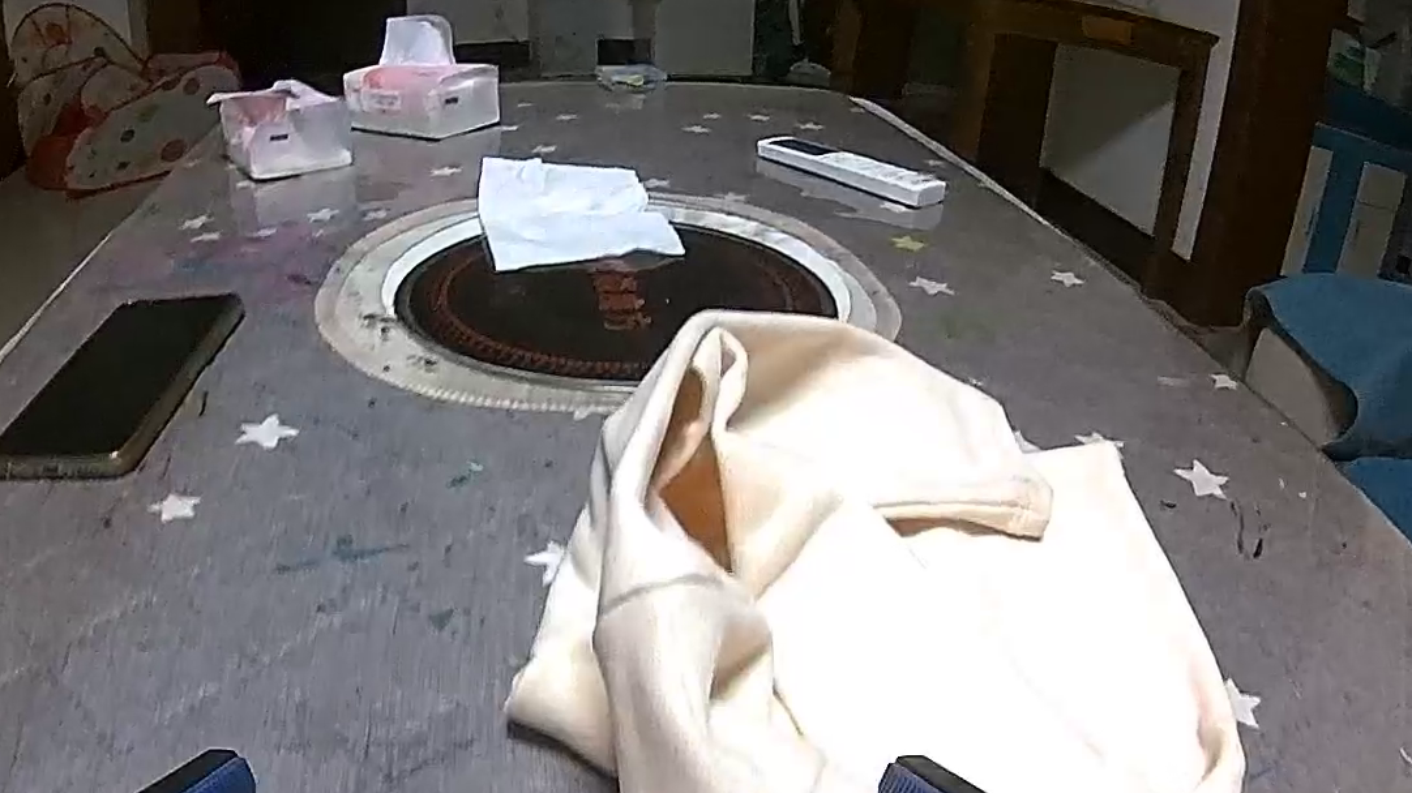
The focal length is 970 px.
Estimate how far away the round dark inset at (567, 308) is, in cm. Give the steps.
Physical span ≈ 23.2 cm
Endpoints: (401, 319), (829, 291)
Span in the image = √((829 − 401)² + (319 − 291)²) = 429 px
Distance = focal length × physical span ÷ span in the image = 970 × 23.2 ÷ 429 = 52.5 cm
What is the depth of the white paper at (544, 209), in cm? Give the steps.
Physical span ≈ 11.0 cm
Endpoints: (479, 216), (647, 200)
Span in the image = √((647 − 479)² + (216 − 200)²) = 169 px
Distance = focal length × physical span ÷ span in the image = 970 × 11.0 ÷ 169 = 63.1 cm
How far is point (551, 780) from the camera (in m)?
0.245
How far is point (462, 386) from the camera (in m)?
0.421
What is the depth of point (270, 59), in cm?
422.1
